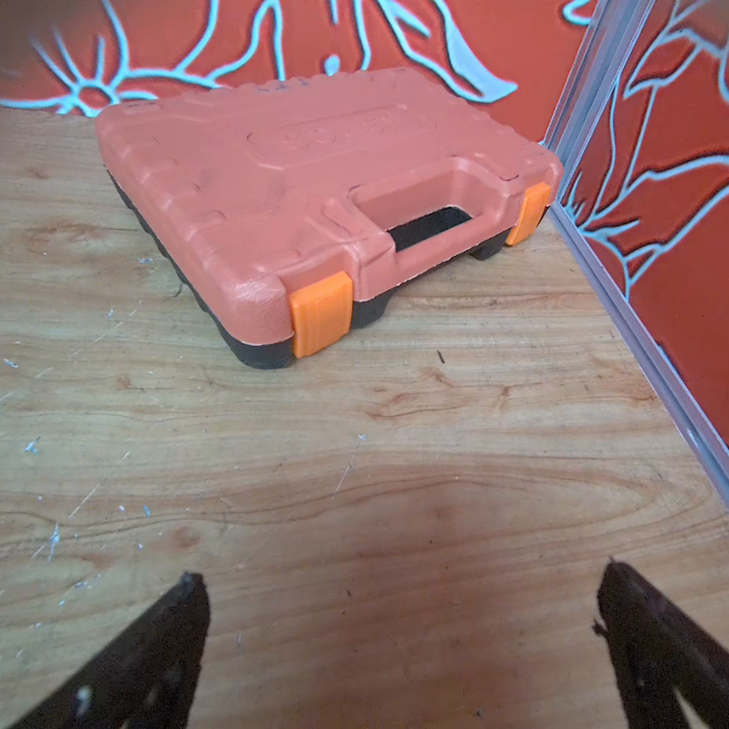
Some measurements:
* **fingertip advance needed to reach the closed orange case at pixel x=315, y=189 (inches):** 7.1
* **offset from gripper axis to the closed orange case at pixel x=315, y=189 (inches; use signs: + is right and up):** [-2.1, 2.5]
